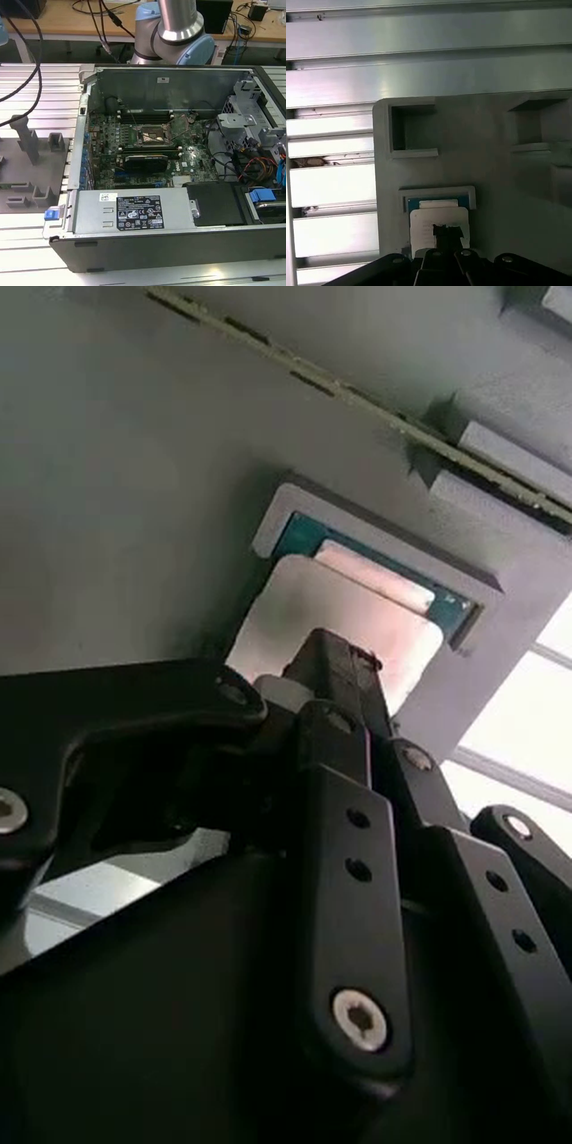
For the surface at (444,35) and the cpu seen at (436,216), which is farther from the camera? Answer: surface at (444,35)
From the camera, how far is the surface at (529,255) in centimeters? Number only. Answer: 18.6
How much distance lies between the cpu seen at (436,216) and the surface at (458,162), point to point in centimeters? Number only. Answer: 4.5
